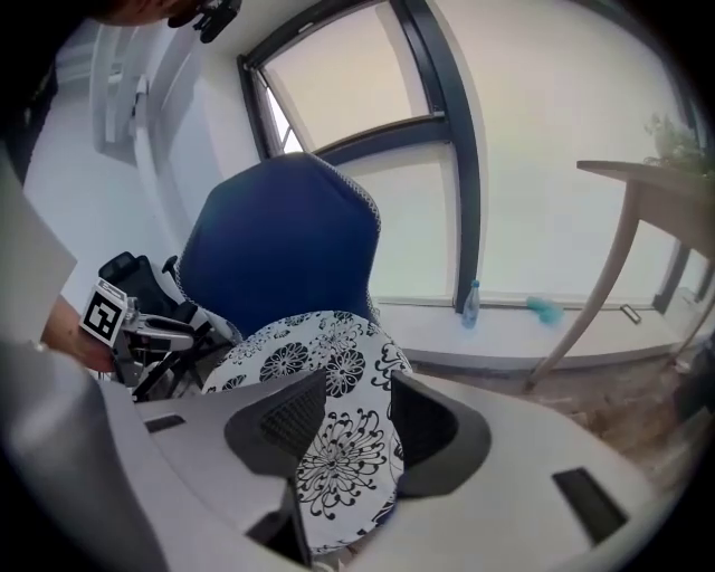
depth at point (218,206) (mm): 280
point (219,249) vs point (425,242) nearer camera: point (219,249)
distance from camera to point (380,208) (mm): 698
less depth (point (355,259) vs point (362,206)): point (362,206)
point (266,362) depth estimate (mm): 272
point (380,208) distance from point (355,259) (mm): 496
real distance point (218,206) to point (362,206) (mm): 308
